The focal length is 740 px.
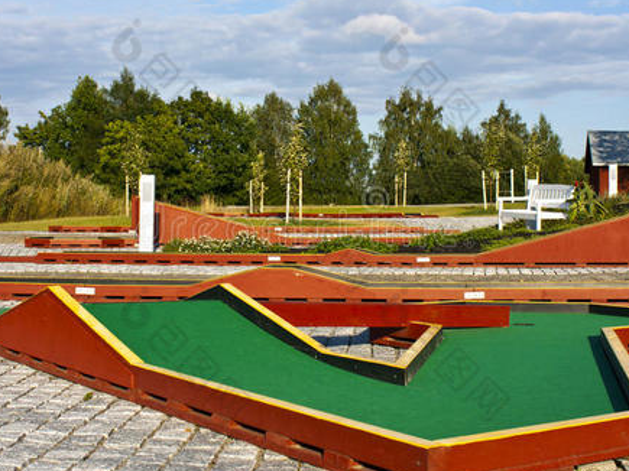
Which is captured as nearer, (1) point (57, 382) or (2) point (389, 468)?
(2) point (389, 468)

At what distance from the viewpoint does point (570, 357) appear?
17.3 feet

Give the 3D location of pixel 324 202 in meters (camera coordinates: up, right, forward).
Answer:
(1.97, 0.61, 44.72)

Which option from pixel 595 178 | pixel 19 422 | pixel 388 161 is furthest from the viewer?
pixel 388 161

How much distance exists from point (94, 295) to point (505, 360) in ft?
15.4

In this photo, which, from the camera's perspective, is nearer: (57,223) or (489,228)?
(489,228)

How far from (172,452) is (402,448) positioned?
4.38 ft

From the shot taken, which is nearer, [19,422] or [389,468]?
[389,468]

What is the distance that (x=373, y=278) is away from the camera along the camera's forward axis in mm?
10523

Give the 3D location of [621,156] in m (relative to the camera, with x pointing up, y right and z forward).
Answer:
(3.75, 14.55, 35.23)

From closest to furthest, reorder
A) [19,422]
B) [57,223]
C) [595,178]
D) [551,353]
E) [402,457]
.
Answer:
[402,457]
[19,422]
[551,353]
[57,223]
[595,178]

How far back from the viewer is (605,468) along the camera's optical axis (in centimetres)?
369

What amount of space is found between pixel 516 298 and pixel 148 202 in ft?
30.3

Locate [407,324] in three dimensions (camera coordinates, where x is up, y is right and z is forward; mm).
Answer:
(-760, 792, 6369)

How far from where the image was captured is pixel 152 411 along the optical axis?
474 cm

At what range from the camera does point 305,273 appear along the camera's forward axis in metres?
7.99

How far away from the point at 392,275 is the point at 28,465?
8.01 meters

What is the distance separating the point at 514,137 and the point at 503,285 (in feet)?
129

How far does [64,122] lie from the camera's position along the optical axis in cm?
4566

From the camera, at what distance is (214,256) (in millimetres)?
13539

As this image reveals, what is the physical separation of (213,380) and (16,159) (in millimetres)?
25089

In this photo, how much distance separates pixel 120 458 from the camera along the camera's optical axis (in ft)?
12.6

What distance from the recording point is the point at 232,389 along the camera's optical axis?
4187 mm
